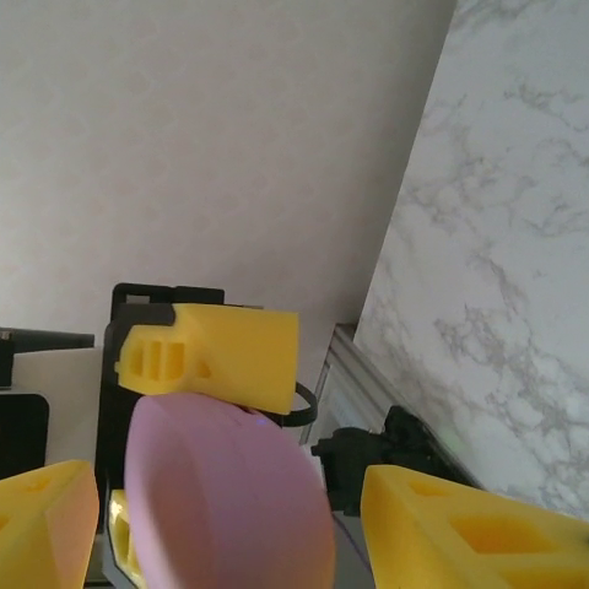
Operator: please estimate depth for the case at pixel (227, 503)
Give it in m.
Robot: 0.076 m
